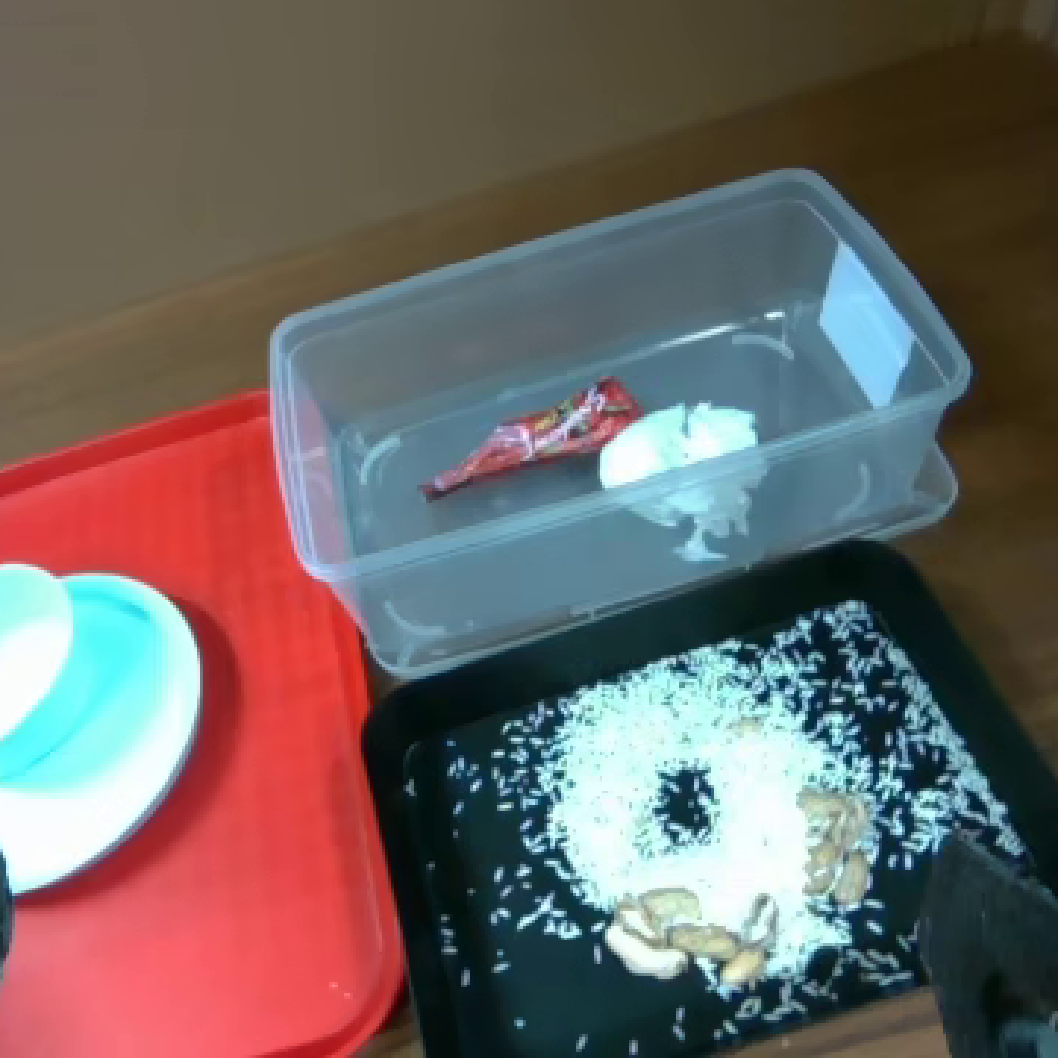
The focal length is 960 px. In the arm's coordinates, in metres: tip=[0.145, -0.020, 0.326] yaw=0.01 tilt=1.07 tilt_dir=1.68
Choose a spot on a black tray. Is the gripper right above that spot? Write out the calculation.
Black tray: at (580, 997)
Spot straight below the gripper: below the image
Offset right in the image ≈ -0.013 m
Offset up in the image ≈ 0.049 m
Image right, in the arm's axes = (cos(yaw), sin(yaw)) = (cos(0.01), sin(0.01)) = (1.000, 0.010)
Image up, in the arm's axes = (-sin(yaw), cos(yaw)) = (-0.010, 1.000)
Move = offset right × image right + offset up × image up = -0.013 × (1.000, 0.010) + 0.049 × (-0.010, 1.000) = (-0.013, 0.049) m
New position = tip + move = (0.145, -0.020) + (-0.013, 0.049) = (0.132, 0.029) m
Distance to move = √((-0.013)² + 0.049²) = 0.051 m
Lined up (within 0.02 m)? 0.051 ≥ 0.02, so no
